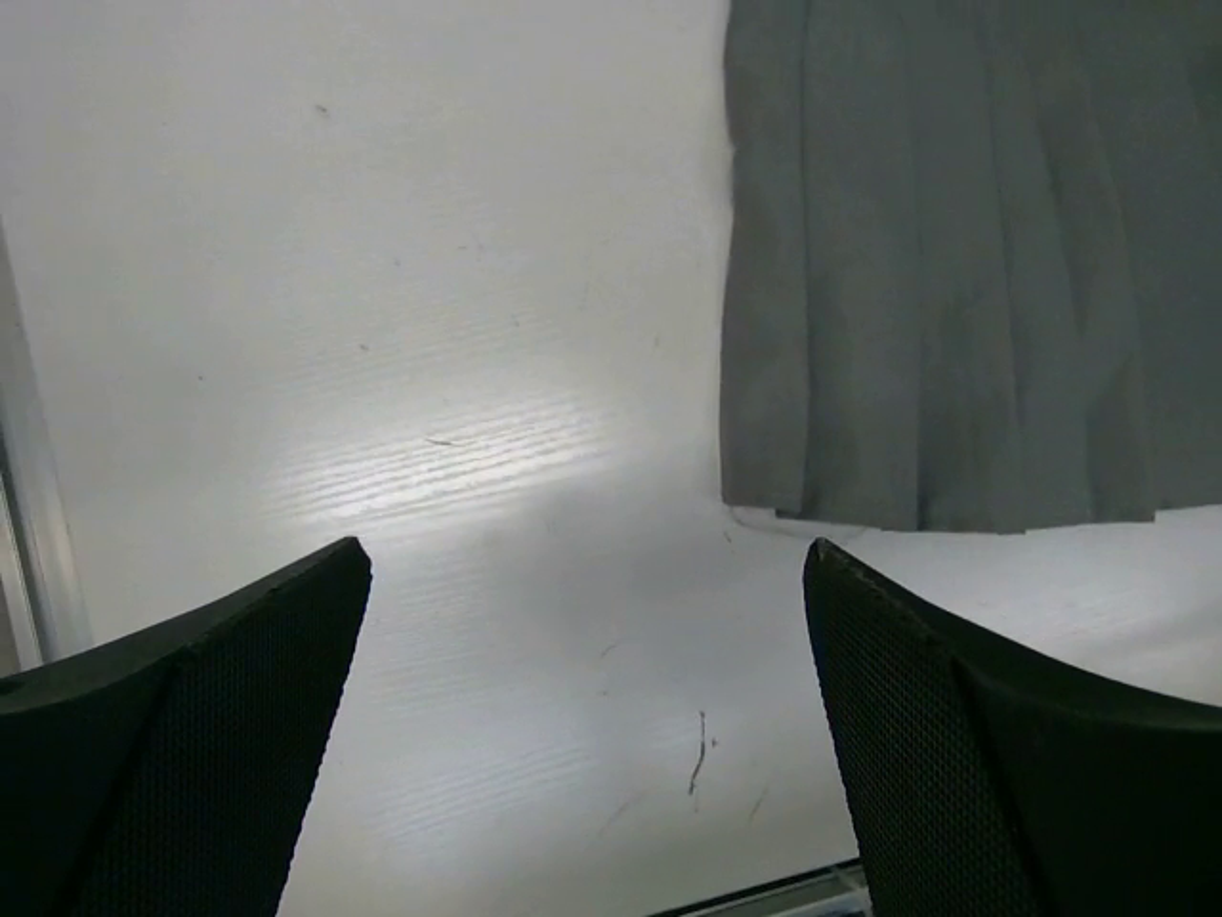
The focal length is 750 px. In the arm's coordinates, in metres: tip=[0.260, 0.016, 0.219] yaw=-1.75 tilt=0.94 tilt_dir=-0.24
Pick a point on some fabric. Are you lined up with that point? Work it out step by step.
Fabric: pixel (982, 352)
Going straight down, the gripper lands at: (565, 525)
Offset right in the image ~ 0.205 m
Offset up in the image ~ 0.086 m
Image right, in the arm's axes = (cos(yaw), sin(yaw)) = (cos(-1.75), sin(-1.75)) = (-0.178, -0.984)
Image up, in the arm's axes = (-sin(yaw), cos(yaw)) = (0.984, -0.178)
Move = offset right * image right + offset up * image up = 0.205 * (-0.178, -0.984) + 0.086 * (0.984, -0.178) = (0.048, -0.217) m
New position = tip + move = (0.260, 0.016) + (0.048, -0.217) = (0.308, -0.201) m
Length of the move = sqrt(0.048**2 + (-0.217)**2) = 0.222 m
Lined up (within 0.02 m)? 0.222 >= 0.02, so no
